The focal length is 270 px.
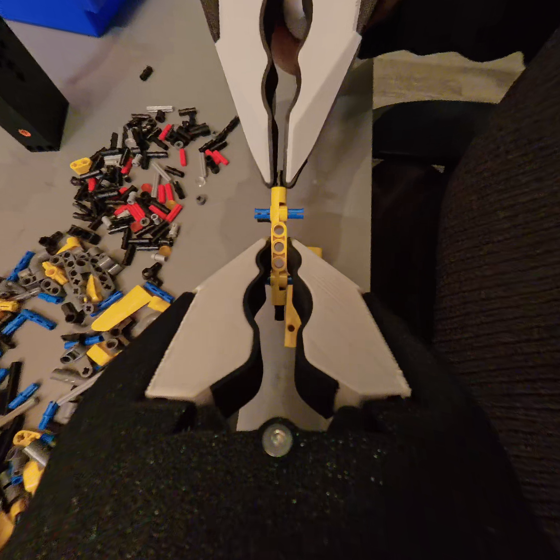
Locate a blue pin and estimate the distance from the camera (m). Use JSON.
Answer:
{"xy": [261, 213], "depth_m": 0.132}

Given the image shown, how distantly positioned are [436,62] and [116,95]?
1.604 m

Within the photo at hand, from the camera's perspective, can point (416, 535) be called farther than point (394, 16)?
No

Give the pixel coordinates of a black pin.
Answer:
(280, 175)

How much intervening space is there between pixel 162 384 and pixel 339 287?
64 millimetres

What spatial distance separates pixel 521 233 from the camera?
142 millimetres

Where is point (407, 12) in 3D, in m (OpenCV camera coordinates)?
(0.097, -0.203, 0.193)

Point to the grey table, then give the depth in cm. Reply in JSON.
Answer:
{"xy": [202, 51], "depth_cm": 26.4}

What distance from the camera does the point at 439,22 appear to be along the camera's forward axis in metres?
0.200

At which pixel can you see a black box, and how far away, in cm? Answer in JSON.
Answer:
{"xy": [4, 86], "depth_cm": 18.0}

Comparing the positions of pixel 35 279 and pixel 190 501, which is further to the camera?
pixel 35 279

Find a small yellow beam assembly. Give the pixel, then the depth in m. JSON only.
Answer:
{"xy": [278, 225], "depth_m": 0.126}

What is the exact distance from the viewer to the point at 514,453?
13.0 centimetres

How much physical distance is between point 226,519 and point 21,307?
0.745 ft

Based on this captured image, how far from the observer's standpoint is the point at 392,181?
0.302m

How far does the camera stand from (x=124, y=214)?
0.206 m

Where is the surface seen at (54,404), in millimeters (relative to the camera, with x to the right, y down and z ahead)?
(-138, 76, 170)

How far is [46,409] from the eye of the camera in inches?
6.67

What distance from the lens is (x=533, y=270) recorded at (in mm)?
132

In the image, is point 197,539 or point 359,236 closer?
point 197,539

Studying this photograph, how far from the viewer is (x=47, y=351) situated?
18.3cm

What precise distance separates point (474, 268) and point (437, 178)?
0.191 metres
